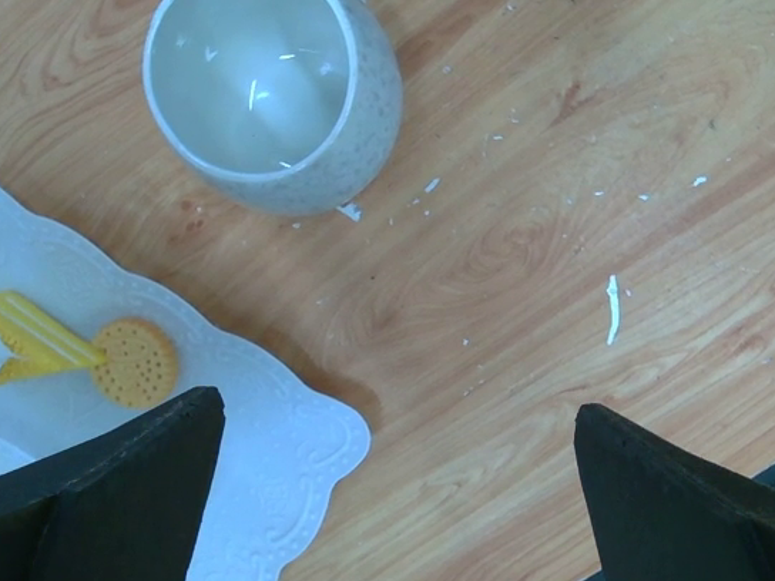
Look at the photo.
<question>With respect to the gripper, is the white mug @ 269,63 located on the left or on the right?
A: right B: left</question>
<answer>B</answer>
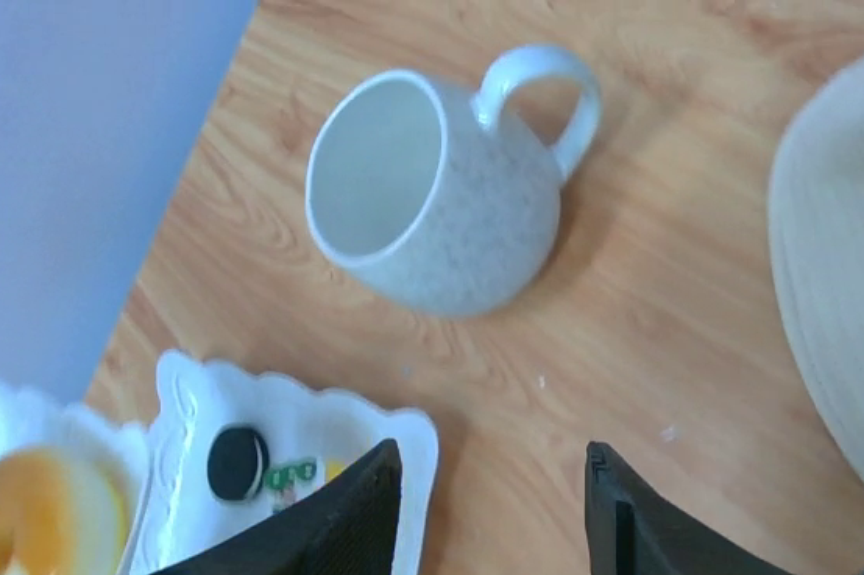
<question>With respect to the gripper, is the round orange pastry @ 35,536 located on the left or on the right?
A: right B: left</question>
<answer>B</answer>
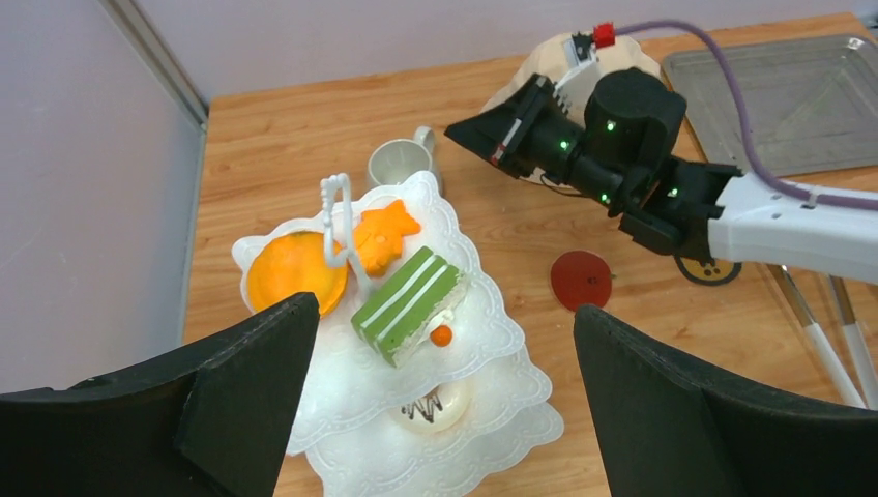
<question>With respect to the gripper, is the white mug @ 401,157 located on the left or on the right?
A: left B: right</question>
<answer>A</answer>
